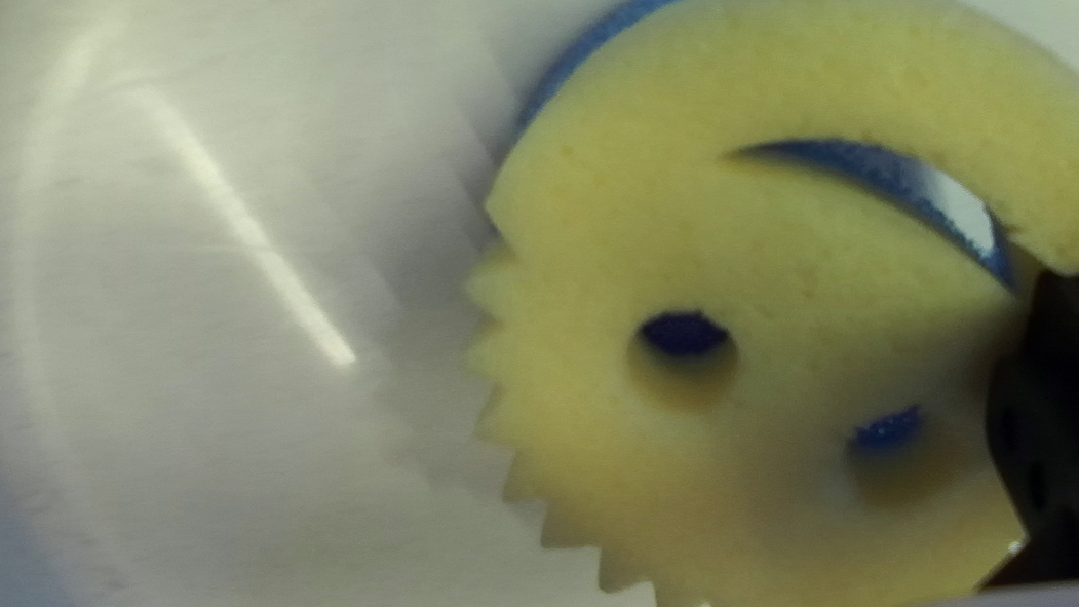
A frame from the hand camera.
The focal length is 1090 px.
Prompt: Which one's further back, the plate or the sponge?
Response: plate

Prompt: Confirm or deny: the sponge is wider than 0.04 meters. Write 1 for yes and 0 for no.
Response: 1

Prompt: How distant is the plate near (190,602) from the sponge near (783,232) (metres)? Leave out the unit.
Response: 0.127

